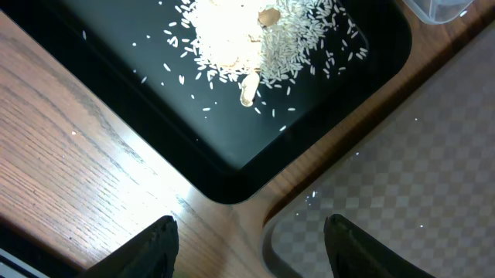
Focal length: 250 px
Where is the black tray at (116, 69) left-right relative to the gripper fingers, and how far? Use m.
Left 0.107 metres.
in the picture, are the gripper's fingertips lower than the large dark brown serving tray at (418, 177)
Yes.
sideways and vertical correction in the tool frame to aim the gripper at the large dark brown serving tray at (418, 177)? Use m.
Right 0.162 metres; down 0.066 metres.
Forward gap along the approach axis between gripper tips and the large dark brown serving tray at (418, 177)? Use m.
Roughly 0.127 metres.
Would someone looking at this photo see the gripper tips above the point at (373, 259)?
Yes.
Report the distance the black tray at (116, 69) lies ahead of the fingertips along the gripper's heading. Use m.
Roughly 0.134 metres.
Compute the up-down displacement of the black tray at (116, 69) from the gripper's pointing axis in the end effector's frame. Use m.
Up 0.034 metres.
